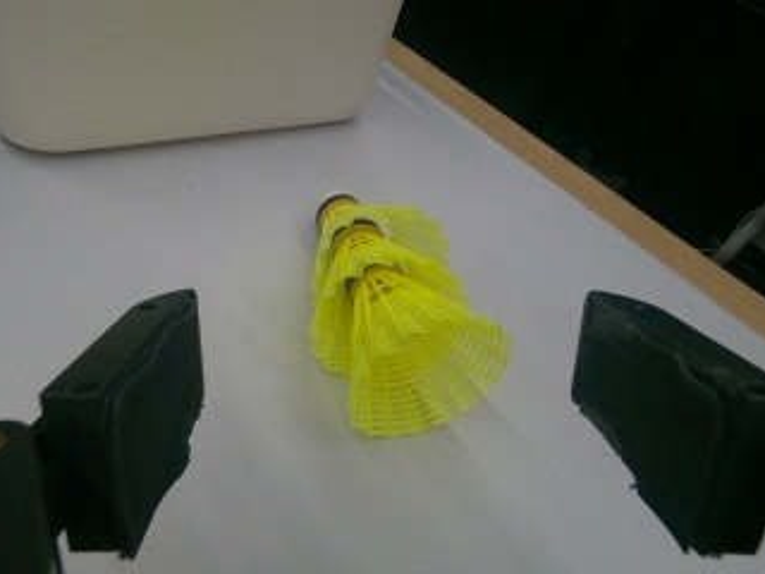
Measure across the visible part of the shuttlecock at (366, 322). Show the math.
Actual size ≈ 6.5 cm
Edges: (313, 351), (452, 277)
Size in pixels = sqrt((452 - 313)^2 + (351 - 277)^2) = 157 px
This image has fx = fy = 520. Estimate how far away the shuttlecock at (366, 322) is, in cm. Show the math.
Distance from the camera = focal length * actual size / size in pixels = 520 * 6.5 / 157 = 21.5 cm
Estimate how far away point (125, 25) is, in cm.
23.9
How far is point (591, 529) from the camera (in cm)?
20.4
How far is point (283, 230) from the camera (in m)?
0.28
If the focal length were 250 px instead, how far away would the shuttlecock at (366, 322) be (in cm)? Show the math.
Distance from the camera = focal length * actual size / size in pixels = 250 * 6.5 / 157 = 10.4 cm
